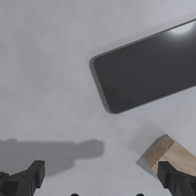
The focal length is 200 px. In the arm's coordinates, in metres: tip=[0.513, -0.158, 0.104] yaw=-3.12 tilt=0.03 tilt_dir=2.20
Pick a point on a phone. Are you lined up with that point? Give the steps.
Phone: pixel (163, 63)
Going straight down, the gripper lands at: (96, 124)
Error right in the picture ≈ 0.074 m
Error up in the picture ≈ 0.076 m
Picture right, in the arm's axes = (cos(yaw), sin(yaw)) = (cos(-3.12), sin(-3.12)) = (-1.000, -0.022)
Picture up, in the arm's axes = (-sin(yaw), cos(yaw)) = (0.022, -1.000)
Move = error right · picture right + error up · picture up = 0.074 · (-1.000, -0.022) + 0.076 · (0.022, -1.000) = (-0.072, -0.078) m
Goal = tip + move = (0.513, -0.158) + (-0.072, -0.078) = (0.441, -0.236) m
Distance to move = √((-0.072)² + (-0.078)²) = 0.106 m
Lined up (within 0.02 m)? 0.106 ≥ 0.02, so no
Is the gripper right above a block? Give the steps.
Block: pixel (183, 161)
Going straight down, the gripper lands at: (96, 124)
Error right in the picture ≈ 0.101 m
Error up in the picture ≈ -0.036 m
Picture right, in the arm's axes = (cos(yaw), sin(yaw)) = (cos(-3.12), sin(-3.12)) = (-1.000, -0.022)
Picture up, in the arm's axes = (-sin(yaw), cos(yaw)) = (0.022, -1.000)
Move = error right · picture right + error up · picture up = 0.101 · (-1.000, -0.022) + (-0.036) · (0.022, -1.000) = (-0.102, 0.034) m
Goal = tip + move = (0.513, -0.158) + (-0.102, 0.034) = (0.411, -0.124) m
Distance to move = √((-0.102)² + 0.034²) = 0.108 m
Lined up (within 0.02 m)? 0.108 ≥ 0.02, so no
